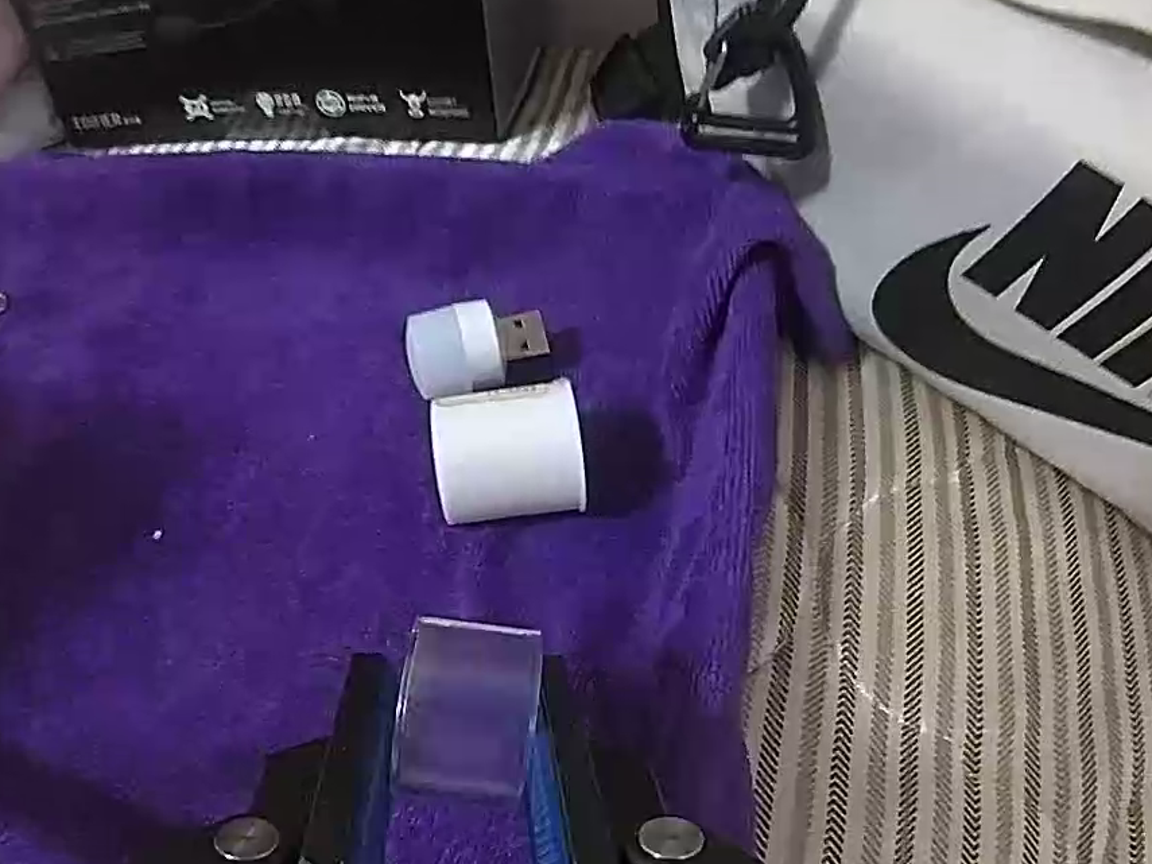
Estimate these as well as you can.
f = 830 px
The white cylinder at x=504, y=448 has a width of 1.2 inches.
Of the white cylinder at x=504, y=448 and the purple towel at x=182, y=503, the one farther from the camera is the purple towel.
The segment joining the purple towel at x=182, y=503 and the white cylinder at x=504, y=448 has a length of 3.5 inches.
